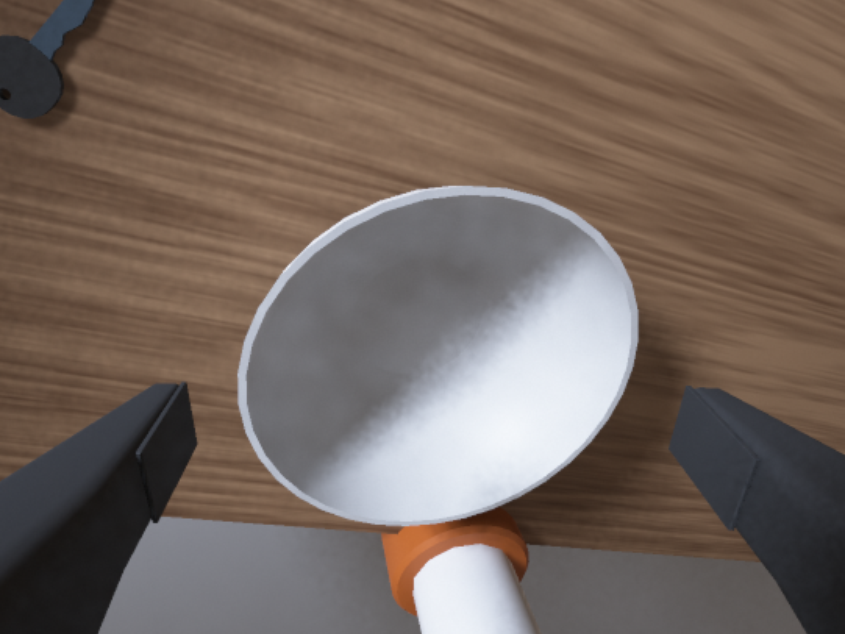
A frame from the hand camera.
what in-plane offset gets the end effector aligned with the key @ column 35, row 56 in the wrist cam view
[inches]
5.2 inches to the left and 2.8 inches up, roughly.
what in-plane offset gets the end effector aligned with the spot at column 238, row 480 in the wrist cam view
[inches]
3.6 inches to the left and 5.5 inches down, roughly.
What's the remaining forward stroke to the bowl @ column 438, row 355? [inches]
Approximately 5.2 inches.
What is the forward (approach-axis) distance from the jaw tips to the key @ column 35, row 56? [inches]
3.9 inches from the fingertips.
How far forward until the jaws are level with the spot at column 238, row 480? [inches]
About 4.8 inches.
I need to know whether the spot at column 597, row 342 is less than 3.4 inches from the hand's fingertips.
No.
